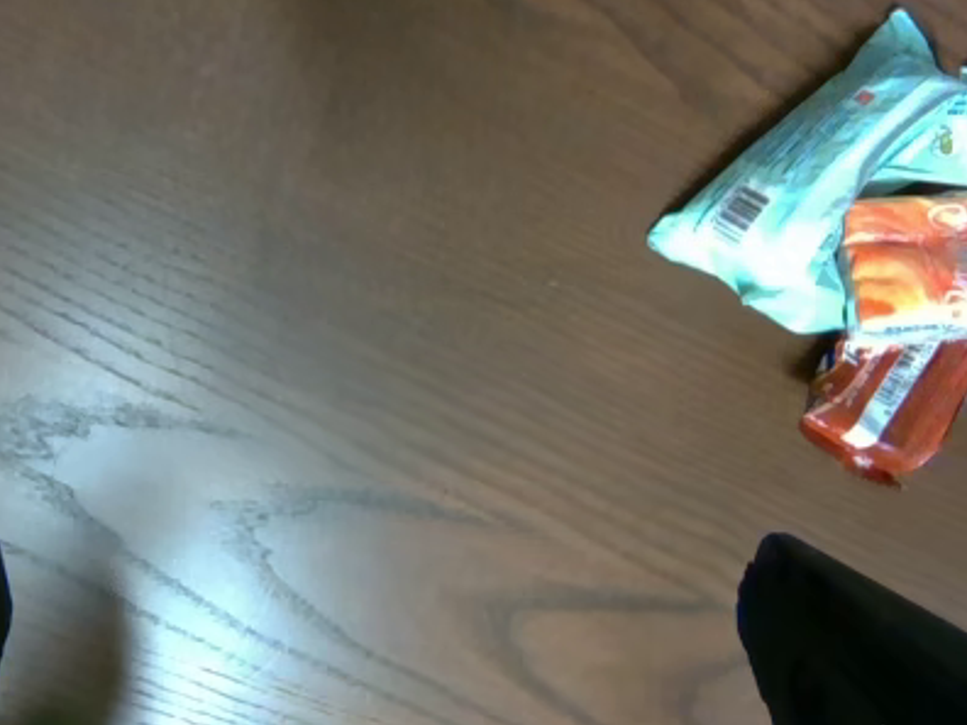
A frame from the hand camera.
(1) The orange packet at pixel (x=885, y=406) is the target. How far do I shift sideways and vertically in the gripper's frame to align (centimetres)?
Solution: Right: 19.4 centimetres / down: 9.6 centimetres.
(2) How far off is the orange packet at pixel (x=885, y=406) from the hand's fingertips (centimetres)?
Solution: 28.0 centimetres.
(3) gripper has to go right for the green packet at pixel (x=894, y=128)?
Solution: Yes.
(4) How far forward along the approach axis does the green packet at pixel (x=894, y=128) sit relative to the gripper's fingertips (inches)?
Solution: 7.5 inches.
